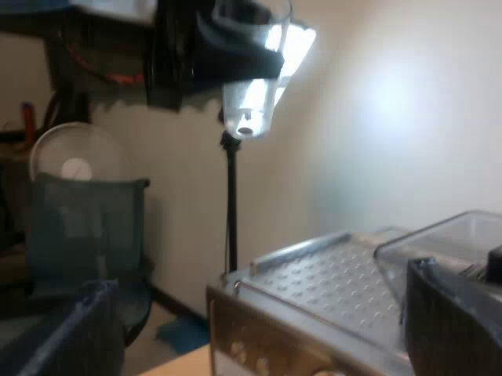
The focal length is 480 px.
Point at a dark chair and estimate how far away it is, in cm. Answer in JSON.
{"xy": [78, 226], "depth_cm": 168.3}
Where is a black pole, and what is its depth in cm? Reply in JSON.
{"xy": [230, 203], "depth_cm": 142.1}
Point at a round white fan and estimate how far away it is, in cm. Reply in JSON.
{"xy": [77, 153], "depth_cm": 223.3}
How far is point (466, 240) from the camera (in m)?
0.432
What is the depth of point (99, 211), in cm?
171.9
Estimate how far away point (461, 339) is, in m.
0.085
